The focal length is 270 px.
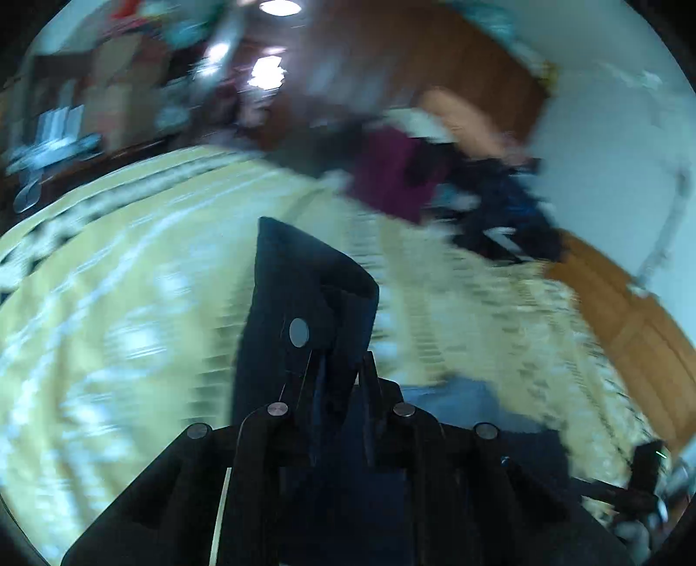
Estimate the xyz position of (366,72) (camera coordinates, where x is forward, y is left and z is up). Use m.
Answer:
(1.363, -0.164, 1.510)

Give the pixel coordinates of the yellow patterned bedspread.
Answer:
[109, 305]

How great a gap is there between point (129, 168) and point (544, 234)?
187.2 centimetres

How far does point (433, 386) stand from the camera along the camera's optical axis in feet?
1.27

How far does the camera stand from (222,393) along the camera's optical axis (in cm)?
23.6

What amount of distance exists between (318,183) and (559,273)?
1384mm

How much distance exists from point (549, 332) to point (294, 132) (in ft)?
5.93

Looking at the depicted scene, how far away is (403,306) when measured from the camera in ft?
1.77

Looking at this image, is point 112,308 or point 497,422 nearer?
point 112,308

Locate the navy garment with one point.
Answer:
(300, 301)

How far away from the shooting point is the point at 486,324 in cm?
67.0

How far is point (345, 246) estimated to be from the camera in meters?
0.66

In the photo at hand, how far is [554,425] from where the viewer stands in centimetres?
42.4

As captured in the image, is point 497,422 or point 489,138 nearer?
point 497,422

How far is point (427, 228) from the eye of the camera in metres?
1.36

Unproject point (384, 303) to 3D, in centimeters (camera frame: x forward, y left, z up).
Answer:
(52.0, -8.1, -2.0)

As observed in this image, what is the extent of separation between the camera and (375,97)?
1460mm

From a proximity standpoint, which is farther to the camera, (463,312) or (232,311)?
(463,312)

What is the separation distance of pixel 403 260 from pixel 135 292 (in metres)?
0.68
